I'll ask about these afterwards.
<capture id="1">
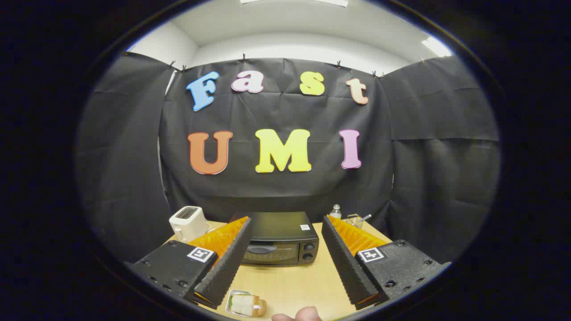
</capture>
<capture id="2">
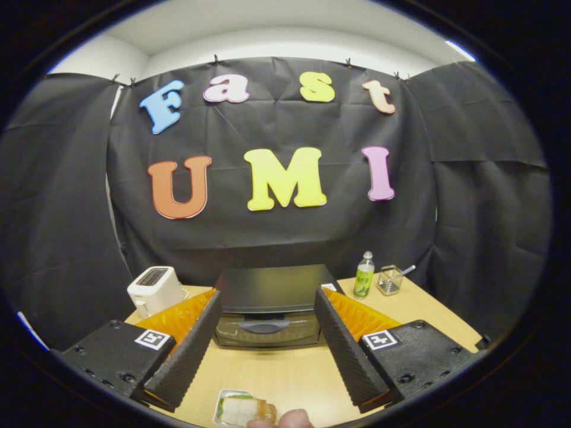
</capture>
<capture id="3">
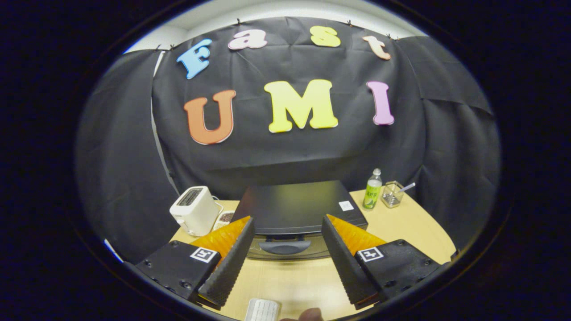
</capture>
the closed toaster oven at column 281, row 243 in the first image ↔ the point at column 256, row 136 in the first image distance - 27.5 inches
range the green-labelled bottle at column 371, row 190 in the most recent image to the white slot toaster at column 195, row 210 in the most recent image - 25.3 inches
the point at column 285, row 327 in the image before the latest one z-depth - 13.2 inches
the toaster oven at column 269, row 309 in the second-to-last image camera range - 14.0 inches
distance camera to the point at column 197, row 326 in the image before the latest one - 3.2 inches
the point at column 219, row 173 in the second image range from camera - 30.7 inches
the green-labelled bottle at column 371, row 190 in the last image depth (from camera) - 18.4 inches
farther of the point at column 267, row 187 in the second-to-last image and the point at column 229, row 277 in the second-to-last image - the point at column 267, row 187 in the second-to-last image
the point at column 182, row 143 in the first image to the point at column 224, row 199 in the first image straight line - 20.8 inches
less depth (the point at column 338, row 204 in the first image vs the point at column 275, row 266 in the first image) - the point at column 275, row 266 in the first image
